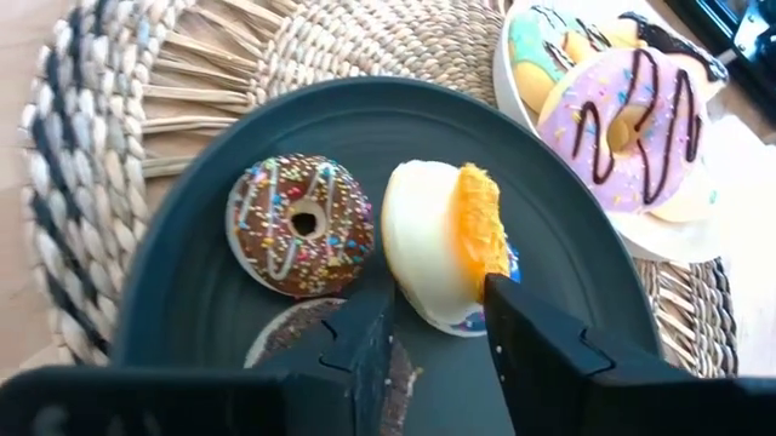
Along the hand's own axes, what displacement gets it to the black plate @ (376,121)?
17 millimeters left, 39 millimeters up and 66 millimeters forward.
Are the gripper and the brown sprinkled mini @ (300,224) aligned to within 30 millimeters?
No
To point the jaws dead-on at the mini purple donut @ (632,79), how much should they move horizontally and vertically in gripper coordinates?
104 millimeters right and 56 millimeters up.
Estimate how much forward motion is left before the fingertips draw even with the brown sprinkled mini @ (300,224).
23 millimeters.
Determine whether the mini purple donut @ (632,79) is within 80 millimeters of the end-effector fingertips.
No
